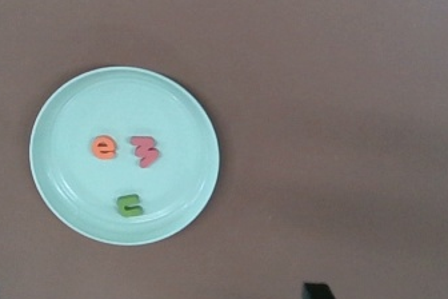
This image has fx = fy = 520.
how wide is the blue plate, more than 0.1 m?
Yes

From this vantage point, how far off is the blue plate?
0.572 m

